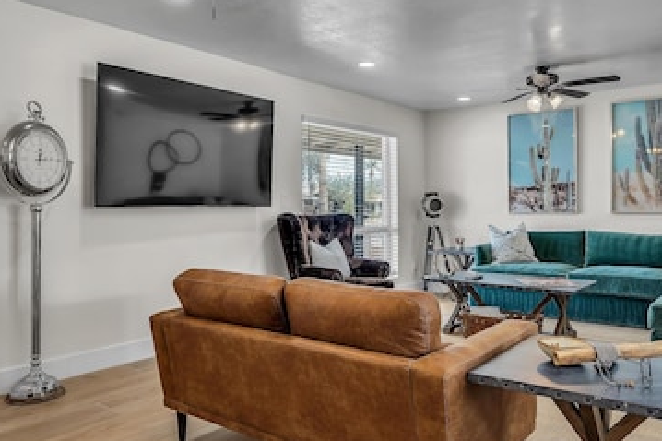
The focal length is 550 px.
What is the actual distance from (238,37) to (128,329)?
2.35 meters

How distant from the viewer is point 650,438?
2709mm

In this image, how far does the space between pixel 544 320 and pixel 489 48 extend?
2.76 m

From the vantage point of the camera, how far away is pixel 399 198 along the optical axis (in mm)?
7017

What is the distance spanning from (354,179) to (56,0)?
12.1ft

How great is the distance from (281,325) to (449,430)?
0.81 m

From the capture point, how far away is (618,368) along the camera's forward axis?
1.76 metres

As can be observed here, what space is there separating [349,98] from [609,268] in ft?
10.7

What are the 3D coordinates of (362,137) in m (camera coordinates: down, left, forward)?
(-1.00, -0.38, 6.53)

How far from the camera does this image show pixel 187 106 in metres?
4.29

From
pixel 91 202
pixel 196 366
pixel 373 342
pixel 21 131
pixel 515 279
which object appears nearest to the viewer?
pixel 373 342

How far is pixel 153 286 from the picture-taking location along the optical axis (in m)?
4.26

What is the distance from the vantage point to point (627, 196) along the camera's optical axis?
5.84m

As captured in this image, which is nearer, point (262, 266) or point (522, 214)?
point (262, 266)

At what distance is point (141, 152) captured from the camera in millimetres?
4014

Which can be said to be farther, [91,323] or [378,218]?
[378,218]

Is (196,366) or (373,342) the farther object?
(196,366)

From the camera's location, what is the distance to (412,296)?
188 centimetres

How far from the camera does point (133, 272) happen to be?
413 centimetres

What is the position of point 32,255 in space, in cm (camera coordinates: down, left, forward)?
(22, 189, 351)

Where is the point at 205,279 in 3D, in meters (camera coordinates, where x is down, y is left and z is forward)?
(0.27, 0.57, 2.53)

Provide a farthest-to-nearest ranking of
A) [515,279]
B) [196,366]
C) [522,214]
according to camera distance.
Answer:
1. [522,214]
2. [515,279]
3. [196,366]

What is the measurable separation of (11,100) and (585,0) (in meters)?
3.66
